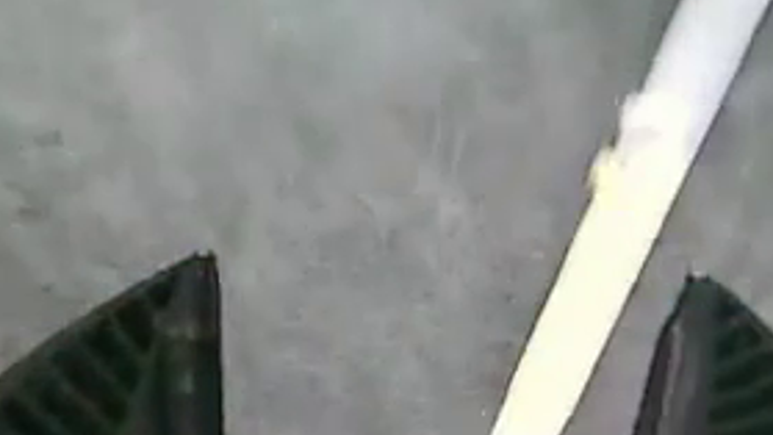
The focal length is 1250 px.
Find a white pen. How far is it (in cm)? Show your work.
Location: (699, 76)
Edges: (650, 70), (722, 105)
Apparent size = sqrt((722 - 650)**2 + (105 - 70)**2) = 80 px
Actual size ~ 1.3 cm
Distance = focal length * actual size / apparent size = 1250 * 1.3 / 80 = 20.3 cm
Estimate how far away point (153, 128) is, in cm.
21.2
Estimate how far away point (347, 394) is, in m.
0.234
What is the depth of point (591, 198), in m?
0.215
